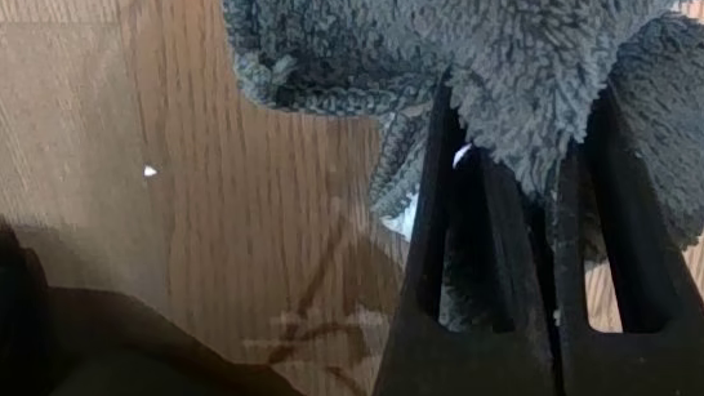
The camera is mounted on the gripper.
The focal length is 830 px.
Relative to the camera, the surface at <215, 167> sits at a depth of 52.4 cm.
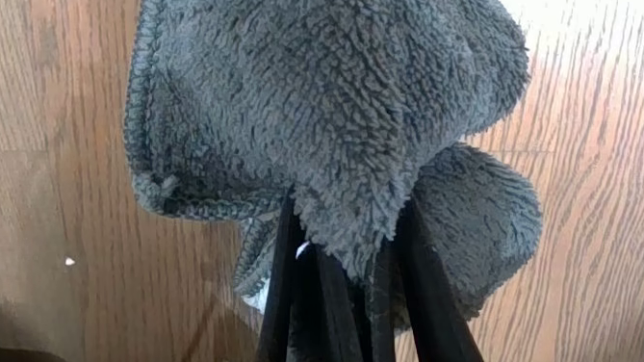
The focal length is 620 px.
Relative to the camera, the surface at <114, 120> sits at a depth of 45.6 cm.
